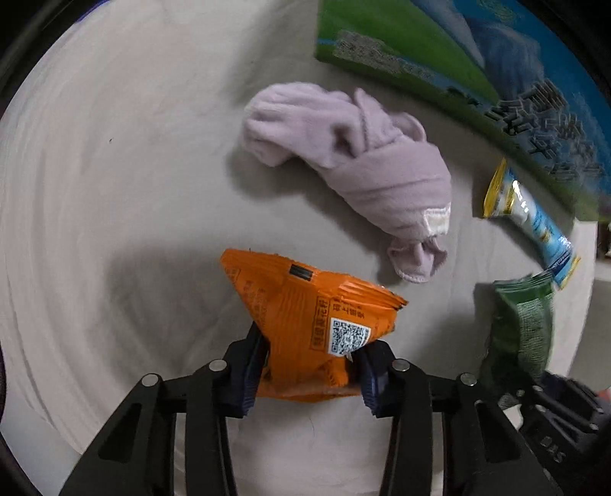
[request] Locate the crinkly orange snack packet and estimate the distance from the camera (meters).
[reply] x=306, y=317, 0.08 metres
[request] the depth at point x=433, y=245? No need to be exact.
[reply] It's about 0.12 metres away.
